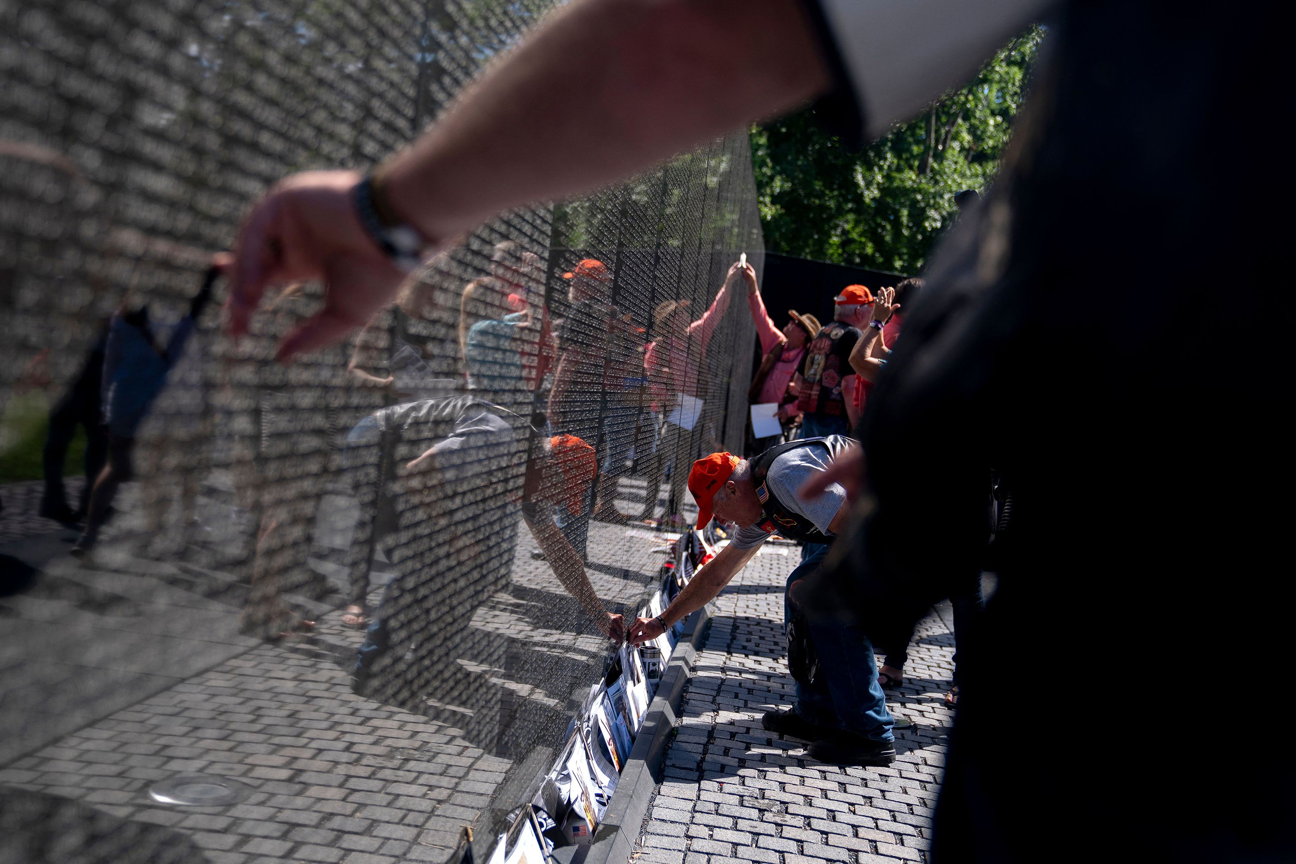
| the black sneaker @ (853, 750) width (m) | 0.10 |
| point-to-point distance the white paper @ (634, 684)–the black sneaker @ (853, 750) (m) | 0.71 |
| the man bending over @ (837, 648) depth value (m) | 3.80 |
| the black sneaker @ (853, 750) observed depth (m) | 3.82 |
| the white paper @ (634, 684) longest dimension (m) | 0.27 |
